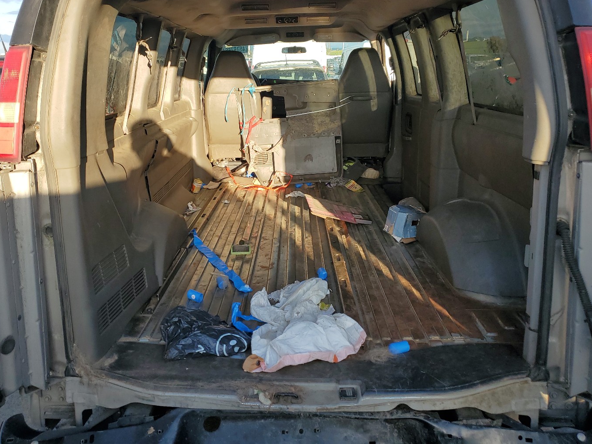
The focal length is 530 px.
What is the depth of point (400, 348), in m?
1.846
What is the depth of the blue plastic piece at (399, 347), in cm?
186.7
